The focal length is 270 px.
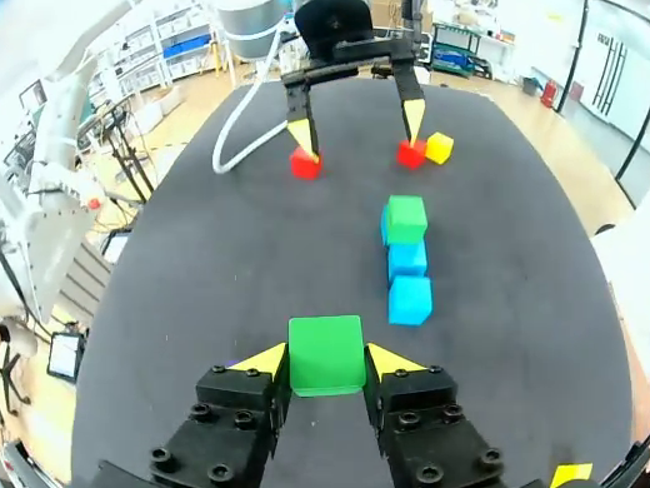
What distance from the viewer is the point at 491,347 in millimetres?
189

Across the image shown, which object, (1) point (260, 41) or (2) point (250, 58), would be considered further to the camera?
(2) point (250, 58)

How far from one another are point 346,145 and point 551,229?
0.323 m

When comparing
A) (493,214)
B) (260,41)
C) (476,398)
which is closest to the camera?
(476,398)

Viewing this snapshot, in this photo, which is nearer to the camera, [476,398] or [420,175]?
[476,398]

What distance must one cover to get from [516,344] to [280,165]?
13.88 inches

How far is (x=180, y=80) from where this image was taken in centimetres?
352.0

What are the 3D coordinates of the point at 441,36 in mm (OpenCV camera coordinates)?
(1648, -3052, 2686)

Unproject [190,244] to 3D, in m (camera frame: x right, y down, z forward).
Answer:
(-0.154, 0.000, 0.277)

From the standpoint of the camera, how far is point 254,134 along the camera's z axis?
411 millimetres

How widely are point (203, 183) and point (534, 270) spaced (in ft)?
1.441

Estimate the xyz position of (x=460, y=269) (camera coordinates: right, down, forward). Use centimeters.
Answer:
(13.5, 2.5, 23.9)

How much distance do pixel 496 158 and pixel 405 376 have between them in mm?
425

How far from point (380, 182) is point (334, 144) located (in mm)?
105

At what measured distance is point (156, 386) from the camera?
18.1 cm

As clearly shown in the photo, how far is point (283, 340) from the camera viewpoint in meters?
0.209

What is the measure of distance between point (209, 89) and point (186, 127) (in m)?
1.128

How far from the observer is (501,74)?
9.612ft

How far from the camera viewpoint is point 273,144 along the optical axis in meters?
0.385

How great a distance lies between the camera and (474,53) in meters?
2.721

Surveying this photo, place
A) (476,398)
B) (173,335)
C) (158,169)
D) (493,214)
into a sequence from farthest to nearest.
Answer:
(158,169) → (493,214) → (173,335) → (476,398)

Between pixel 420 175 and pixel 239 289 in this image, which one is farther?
pixel 420 175

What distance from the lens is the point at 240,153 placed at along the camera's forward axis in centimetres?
36.7
